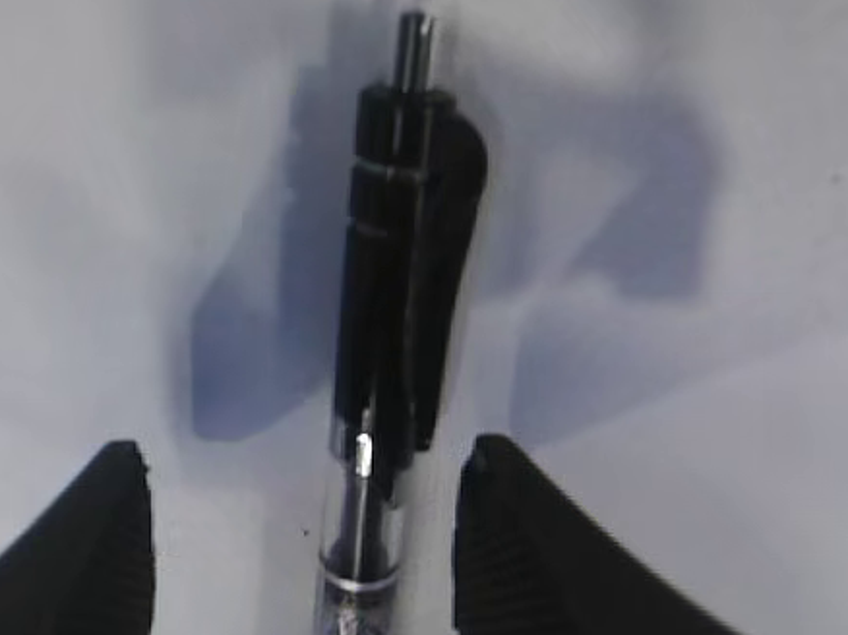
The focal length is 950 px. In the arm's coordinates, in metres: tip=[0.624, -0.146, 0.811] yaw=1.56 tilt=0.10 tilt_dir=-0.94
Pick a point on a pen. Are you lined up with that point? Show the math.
Pen: pixel (386, 423)
Where the gripper would land: (303, 405)
Error right in the image ≈ 0.011 m
Error up in the image ≈ 0.004 m
Image right, in the arm's axes = (cos(yaw), sin(yaw)) = (cos(1.56), sin(1.56)) = (0.011, 1.000)
Image up, in the arm's axes = (-sin(yaw), cos(yaw)) = (-1.000, 0.011)
Move = error right * image right + error up * image up = 0.011 * (0.011, 1.000) + 0.004 * (-1.000, 0.011) = (-0.004, 0.011) m
Target = tip + move = (0.624, -0.146) + (-0.004, 0.011) = (0.620, -0.135) m
Length of the move = sqrt((-0.004)^2 + 0.011^2) = 0.012 m
Lined up (within 0.02 m)? 0.012 < 0.02, so yes
